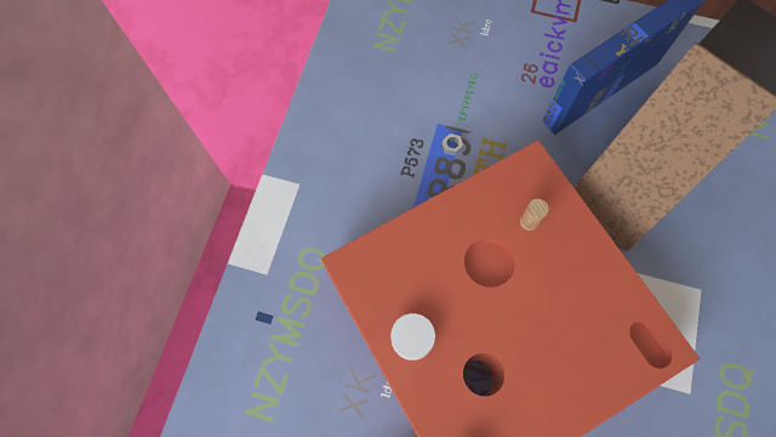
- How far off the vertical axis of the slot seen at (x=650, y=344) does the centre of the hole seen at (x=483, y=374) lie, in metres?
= 0.096
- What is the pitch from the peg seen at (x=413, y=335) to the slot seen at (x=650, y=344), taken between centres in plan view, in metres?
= 0.134
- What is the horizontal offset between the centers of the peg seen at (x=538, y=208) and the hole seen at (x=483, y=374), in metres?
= 0.095
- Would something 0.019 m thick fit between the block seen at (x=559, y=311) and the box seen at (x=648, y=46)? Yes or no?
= yes
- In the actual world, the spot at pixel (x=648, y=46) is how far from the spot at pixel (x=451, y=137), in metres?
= 0.138
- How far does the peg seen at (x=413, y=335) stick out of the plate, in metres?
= 0.010
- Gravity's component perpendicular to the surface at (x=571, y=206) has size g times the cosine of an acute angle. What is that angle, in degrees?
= 0
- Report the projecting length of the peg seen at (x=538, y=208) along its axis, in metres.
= 0.023
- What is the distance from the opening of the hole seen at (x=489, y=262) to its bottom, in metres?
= 0.007
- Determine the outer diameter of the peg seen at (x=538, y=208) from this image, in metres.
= 0.011
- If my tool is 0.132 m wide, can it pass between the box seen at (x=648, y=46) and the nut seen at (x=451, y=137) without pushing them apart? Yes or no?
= no
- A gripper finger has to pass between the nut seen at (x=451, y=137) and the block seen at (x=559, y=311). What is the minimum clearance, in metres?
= 0.031
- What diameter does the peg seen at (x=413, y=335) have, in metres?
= 0.024
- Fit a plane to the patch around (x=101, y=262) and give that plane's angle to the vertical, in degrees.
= 0
